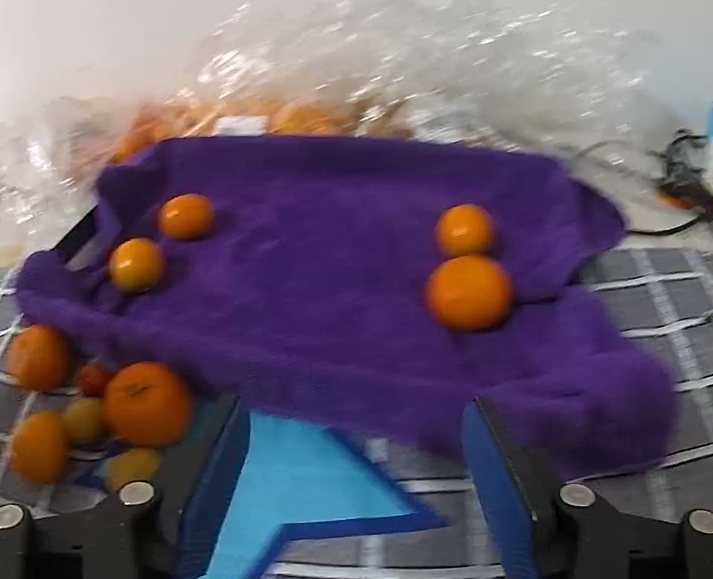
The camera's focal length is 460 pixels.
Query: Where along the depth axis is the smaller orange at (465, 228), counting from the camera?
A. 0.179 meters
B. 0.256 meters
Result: B. 0.256 meters
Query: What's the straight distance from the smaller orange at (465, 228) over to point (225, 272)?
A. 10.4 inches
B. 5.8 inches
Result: B. 5.8 inches
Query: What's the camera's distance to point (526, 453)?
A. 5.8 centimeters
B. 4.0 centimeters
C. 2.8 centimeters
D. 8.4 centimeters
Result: D. 8.4 centimeters
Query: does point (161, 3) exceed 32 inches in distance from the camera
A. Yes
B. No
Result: B. No
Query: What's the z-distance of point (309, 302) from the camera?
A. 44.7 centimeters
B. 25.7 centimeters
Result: B. 25.7 centimeters
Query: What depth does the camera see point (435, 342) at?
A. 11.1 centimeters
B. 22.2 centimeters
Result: B. 22.2 centimeters
